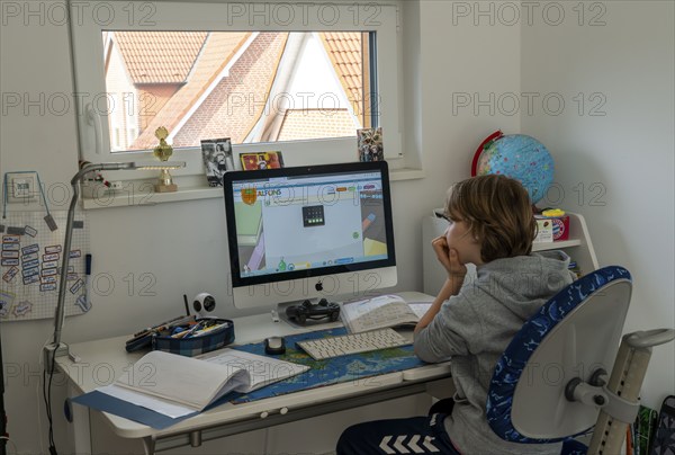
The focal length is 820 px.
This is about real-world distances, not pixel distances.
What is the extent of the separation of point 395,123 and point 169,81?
2.75 ft

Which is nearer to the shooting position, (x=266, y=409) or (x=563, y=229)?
(x=266, y=409)

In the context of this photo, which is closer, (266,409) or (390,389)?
(266,409)

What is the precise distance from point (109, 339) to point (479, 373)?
1124 mm

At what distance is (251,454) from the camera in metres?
2.73

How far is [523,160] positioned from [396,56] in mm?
605

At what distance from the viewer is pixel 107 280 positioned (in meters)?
2.47

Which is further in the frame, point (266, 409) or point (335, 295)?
point (335, 295)

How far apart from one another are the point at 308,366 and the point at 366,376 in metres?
0.16

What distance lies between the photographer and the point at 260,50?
2750 millimetres

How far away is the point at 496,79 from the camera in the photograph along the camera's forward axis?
10.00 feet

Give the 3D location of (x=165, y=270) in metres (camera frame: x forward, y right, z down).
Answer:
(2.55, -0.53, 0.13)

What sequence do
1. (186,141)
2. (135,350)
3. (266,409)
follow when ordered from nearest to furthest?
(266,409), (135,350), (186,141)

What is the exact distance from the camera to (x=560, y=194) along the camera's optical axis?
3.00 metres

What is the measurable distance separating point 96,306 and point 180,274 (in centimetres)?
27

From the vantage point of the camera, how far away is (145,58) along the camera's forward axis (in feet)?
8.48

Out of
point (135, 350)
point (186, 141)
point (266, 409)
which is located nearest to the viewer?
point (266, 409)

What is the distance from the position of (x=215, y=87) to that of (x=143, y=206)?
1.60 feet

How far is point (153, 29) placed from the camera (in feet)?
8.43

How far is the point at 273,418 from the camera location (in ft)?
7.03

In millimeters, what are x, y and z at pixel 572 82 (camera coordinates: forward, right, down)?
(2887, 826, -509)

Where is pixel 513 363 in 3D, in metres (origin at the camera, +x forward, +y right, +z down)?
(1.68, 0.36, 0.28)

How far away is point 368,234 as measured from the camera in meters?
2.58
